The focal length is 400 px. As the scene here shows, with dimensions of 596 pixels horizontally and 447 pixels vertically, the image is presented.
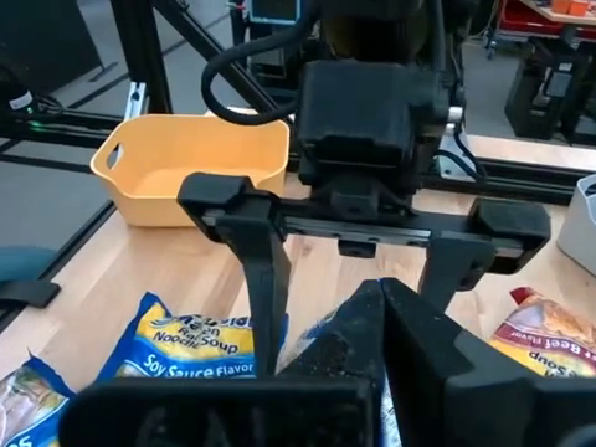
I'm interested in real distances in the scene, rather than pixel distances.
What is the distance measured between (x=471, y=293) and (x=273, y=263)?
27.4 cm

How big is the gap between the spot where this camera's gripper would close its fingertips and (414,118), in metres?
0.076

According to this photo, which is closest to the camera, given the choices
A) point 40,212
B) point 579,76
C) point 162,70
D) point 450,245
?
point 450,245

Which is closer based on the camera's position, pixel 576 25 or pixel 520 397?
pixel 520 397

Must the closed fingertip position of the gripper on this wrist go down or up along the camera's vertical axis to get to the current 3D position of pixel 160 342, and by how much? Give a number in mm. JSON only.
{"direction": "down", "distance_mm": 67}

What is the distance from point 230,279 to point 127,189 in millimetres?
189

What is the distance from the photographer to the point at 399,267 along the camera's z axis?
42.0cm

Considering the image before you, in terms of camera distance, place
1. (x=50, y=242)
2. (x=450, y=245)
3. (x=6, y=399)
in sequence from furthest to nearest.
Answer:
(x=50, y=242), (x=6, y=399), (x=450, y=245)

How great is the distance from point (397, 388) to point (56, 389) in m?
0.283

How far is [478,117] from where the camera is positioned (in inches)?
104.21

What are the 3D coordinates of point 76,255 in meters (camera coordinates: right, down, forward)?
(-0.230, 0.033, 0.442)

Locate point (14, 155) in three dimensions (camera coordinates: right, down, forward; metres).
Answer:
(-1.484, -0.356, 2.258)

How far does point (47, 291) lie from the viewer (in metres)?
0.393

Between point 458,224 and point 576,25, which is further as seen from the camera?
point 576,25

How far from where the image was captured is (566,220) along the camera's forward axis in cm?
42.4

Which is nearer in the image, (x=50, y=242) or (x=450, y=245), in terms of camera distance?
(x=450, y=245)

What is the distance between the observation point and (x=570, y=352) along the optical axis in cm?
29.7

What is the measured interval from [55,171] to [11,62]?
1.752 meters

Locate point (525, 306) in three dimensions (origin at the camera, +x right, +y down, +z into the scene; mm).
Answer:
(202, 73, 336)

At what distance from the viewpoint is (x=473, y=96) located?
9.640 feet

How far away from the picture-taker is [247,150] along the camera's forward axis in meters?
0.529

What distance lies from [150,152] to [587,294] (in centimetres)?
53.2

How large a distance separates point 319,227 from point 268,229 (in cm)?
3.0

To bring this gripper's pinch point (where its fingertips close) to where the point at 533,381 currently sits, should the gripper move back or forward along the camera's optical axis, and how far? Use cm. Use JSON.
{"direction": "back", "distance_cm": 7.3}

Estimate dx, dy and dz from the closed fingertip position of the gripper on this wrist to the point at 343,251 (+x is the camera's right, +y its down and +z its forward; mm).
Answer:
(5, -3, 122)

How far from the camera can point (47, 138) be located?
0.631 meters

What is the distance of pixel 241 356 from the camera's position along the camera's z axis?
28.9cm
